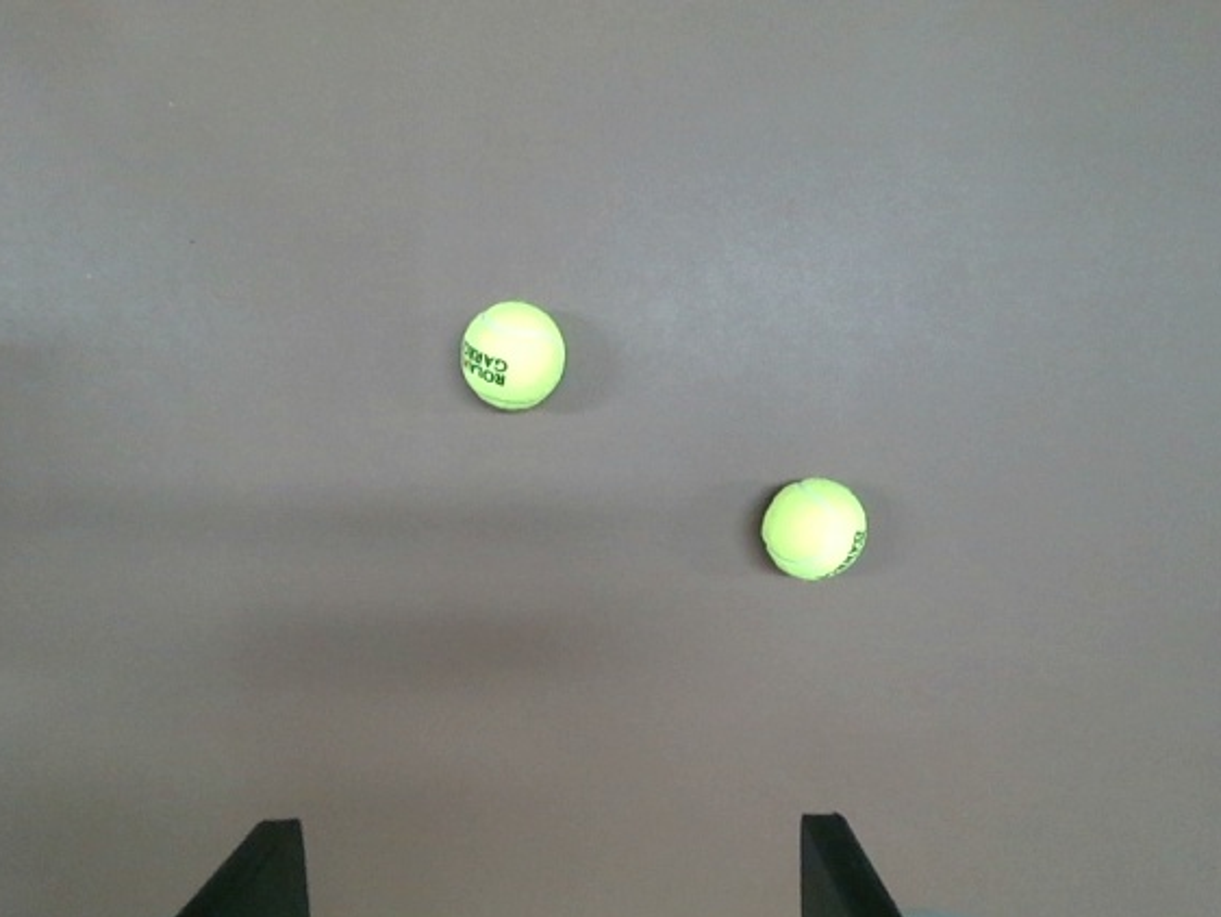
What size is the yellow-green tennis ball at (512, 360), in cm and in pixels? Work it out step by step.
True size ≈ 6.7 cm
Edge pixels: (512, 303), (512, 409)
Size in the image = 409 - 303 = 106 px
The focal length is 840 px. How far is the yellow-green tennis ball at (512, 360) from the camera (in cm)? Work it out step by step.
Distance = focal length * true size / size in the image = 840 * 6.7 / 106 = 53.1 cm
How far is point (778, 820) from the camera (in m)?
0.636
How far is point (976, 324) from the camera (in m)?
0.574
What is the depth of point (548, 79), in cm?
55.4
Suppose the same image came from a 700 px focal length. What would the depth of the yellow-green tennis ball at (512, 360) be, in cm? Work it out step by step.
Distance = focal length * true size / size in the image = 700 * 6.7 / 106 = 44.2 cm
